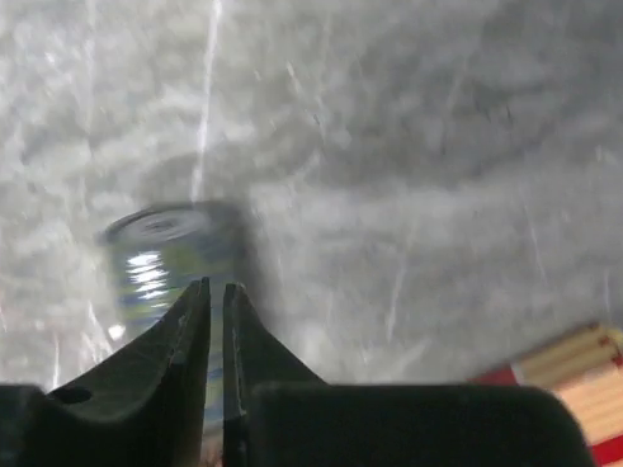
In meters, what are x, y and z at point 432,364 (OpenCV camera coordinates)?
(0.044, 0.049, 0.214)

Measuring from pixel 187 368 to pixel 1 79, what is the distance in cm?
14.1

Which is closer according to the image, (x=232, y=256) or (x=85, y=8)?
(x=85, y=8)

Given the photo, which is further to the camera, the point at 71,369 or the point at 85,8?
the point at 71,369

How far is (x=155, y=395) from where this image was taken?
0.071 meters

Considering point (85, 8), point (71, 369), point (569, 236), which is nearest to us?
point (85, 8)

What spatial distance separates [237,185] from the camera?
0.187 m

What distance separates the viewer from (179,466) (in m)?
0.079

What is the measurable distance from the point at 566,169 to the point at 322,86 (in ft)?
0.260

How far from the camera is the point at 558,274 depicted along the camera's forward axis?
0.643ft

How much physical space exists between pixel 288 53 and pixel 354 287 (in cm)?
8.4

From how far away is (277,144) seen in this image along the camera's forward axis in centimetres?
18.0

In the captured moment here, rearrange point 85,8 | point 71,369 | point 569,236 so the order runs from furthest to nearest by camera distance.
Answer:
point 71,369 → point 569,236 → point 85,8

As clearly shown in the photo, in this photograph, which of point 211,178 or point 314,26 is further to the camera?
point 211,178

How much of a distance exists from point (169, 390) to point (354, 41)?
0.408 feet

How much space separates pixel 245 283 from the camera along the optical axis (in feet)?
0.665

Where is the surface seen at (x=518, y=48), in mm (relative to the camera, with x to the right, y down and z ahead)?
(59, -53, 166)

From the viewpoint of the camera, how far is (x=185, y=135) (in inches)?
7.09

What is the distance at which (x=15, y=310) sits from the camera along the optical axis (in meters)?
0.214

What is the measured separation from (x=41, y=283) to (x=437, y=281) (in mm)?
151

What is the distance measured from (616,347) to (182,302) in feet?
0.474

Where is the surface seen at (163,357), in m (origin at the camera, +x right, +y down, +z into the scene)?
(-0.025, 0.021, 0.089)

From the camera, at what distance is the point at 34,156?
0.608 feet
